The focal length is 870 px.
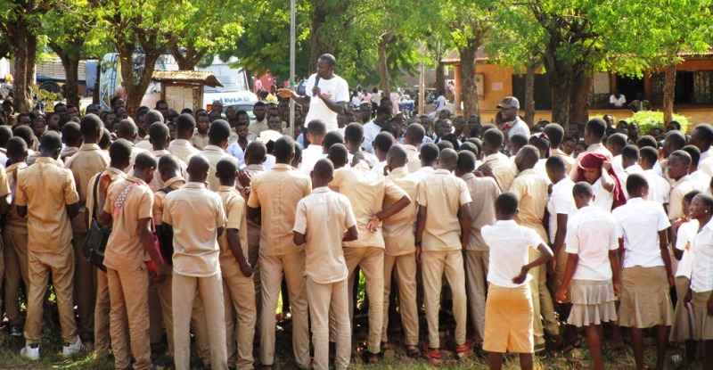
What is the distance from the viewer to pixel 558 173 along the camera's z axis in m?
7.85

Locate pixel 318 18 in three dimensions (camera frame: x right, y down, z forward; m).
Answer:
(-0.72, -3.16, 16.52)

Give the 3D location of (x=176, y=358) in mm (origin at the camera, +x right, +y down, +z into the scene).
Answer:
(-1459, 1405, 7047)

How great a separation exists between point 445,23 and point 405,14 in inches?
70.3

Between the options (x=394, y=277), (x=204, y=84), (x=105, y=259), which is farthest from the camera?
(x=204, y=84)

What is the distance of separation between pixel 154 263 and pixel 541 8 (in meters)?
11.1

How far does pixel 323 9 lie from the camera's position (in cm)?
1634

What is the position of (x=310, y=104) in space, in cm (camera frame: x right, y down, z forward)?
(-56, -97, 1057)

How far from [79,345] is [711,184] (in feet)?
19.2

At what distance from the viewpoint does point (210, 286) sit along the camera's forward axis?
6.95m

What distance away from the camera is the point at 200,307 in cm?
739

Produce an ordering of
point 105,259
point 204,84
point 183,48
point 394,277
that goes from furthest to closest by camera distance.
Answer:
point 183,48, point 204,84, point 394,277, point 105,259

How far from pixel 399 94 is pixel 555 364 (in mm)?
33970

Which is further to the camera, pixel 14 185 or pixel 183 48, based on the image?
pixel 183 48

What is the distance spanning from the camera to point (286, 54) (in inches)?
956

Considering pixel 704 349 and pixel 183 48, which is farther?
pixel 183 48

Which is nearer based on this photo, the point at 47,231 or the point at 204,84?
the point at 47,231

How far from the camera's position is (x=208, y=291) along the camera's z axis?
6965 mm

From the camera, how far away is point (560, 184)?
25.8 feet

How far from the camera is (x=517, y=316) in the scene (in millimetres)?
6871

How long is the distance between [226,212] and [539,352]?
3.27m

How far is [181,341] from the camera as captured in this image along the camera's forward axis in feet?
23.0

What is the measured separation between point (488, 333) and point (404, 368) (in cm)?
103
